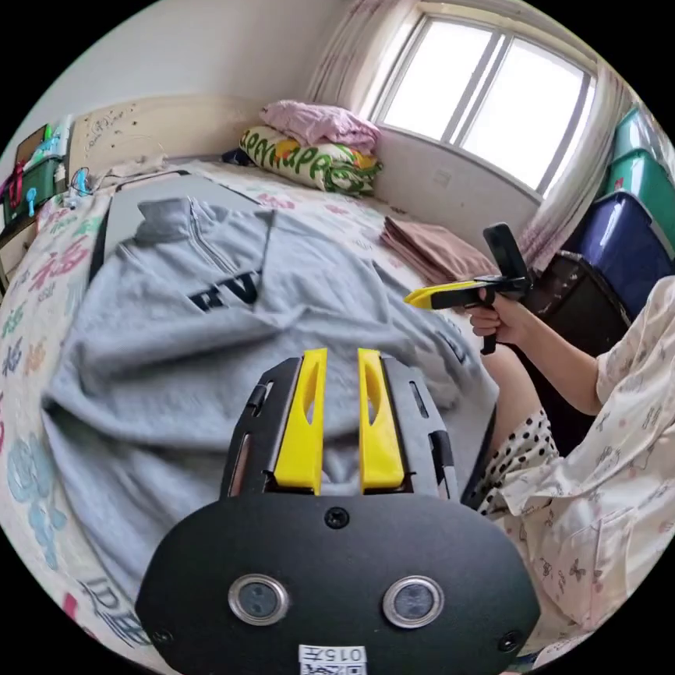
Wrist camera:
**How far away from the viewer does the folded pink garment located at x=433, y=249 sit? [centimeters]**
58.8cm.

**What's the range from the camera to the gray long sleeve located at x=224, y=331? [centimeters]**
21.1cm.

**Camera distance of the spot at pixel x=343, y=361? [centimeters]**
26.0cm.

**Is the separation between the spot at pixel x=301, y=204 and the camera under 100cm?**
Yes.

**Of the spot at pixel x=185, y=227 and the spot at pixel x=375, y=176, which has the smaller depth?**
The spot at pixel x=185, y=227.

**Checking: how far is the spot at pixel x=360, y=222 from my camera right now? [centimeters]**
76.6cm.

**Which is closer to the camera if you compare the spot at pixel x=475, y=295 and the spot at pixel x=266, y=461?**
The spot at pixel x=266, y=461.

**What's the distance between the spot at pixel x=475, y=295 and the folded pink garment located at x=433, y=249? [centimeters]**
42.0cm.

